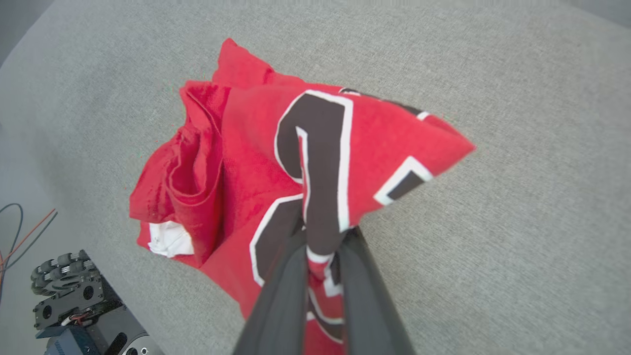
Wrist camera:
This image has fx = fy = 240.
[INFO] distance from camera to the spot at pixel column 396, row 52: 22 cm
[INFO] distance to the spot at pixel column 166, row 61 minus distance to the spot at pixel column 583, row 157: 10 cm
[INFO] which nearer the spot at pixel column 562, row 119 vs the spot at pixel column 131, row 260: the spot at pixel column 562, row 119
